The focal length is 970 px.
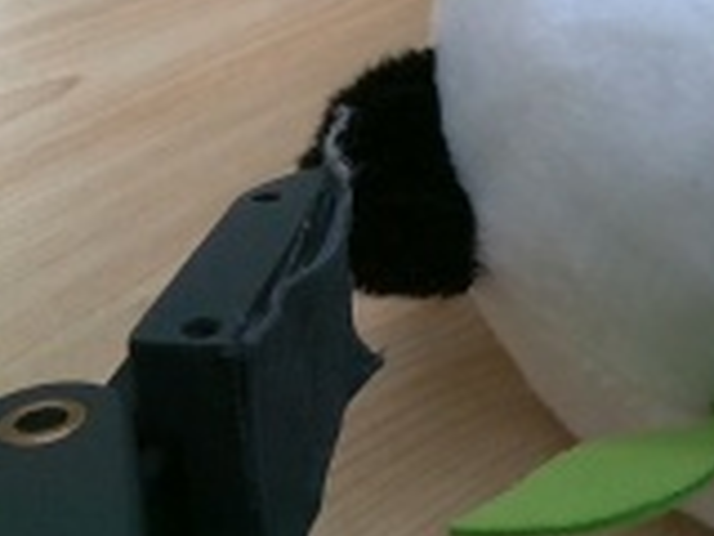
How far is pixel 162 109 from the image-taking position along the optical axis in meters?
0.213

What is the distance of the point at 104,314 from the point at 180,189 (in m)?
0.033

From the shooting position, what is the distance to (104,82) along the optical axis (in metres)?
0.216

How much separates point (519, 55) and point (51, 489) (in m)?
0.081

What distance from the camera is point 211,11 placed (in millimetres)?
236

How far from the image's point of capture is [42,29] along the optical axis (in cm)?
22.3

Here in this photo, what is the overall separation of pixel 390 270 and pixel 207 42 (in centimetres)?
11.5

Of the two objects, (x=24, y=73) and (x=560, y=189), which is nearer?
(x=560, y=189)

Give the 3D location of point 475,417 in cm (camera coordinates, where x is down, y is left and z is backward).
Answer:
(2.7, -2.2, -17.4)

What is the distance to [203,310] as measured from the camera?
0.078m

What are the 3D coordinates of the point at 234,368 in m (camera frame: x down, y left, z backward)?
(0.007, 0.008, -0.073)

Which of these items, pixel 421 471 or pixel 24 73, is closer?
pixel 421 471

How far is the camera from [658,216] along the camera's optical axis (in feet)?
0.385

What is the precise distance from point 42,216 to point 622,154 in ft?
0.382

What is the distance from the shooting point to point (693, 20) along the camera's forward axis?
11.0 cm

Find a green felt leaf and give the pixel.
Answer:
(618, 480)

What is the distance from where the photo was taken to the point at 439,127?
12.6cm

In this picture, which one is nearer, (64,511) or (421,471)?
(64,511)
